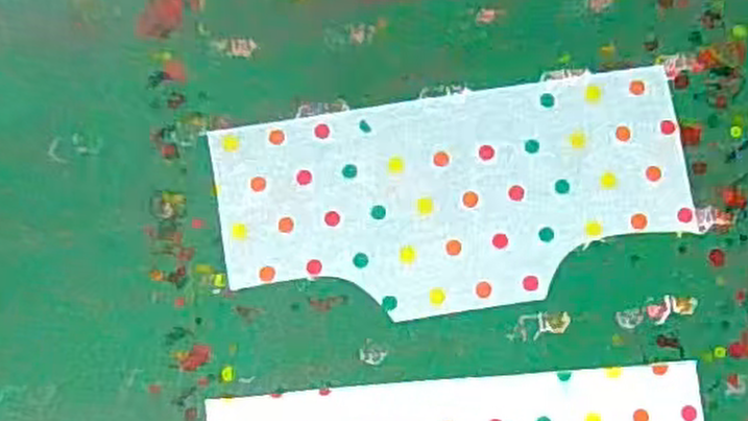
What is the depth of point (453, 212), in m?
0.501
